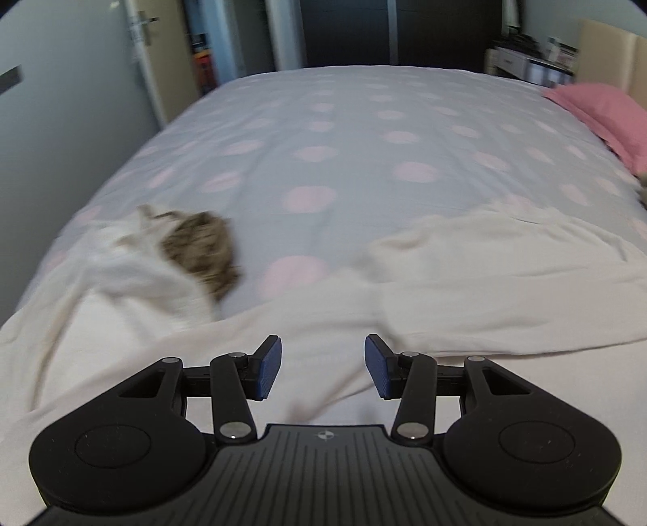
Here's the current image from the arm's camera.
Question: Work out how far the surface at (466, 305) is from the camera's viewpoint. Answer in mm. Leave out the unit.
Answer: 277

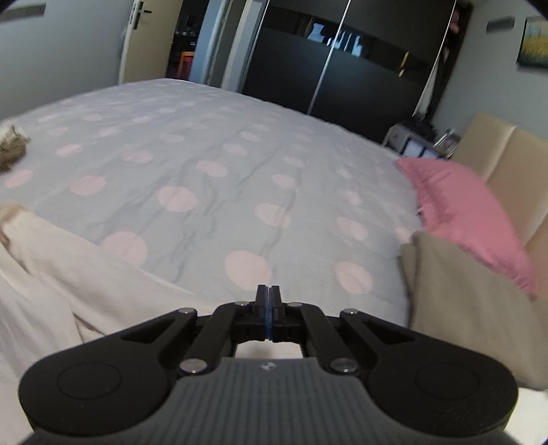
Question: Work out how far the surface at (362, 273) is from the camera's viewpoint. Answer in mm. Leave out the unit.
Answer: 409

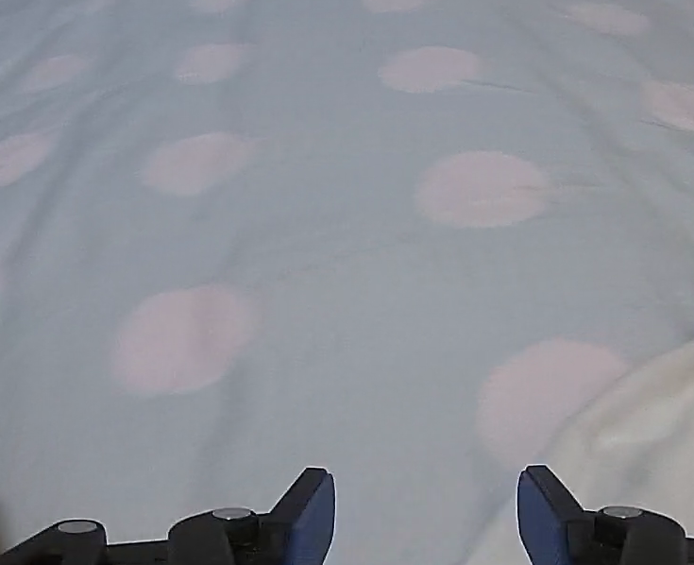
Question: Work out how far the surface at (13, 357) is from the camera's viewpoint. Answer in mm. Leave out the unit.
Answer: 353

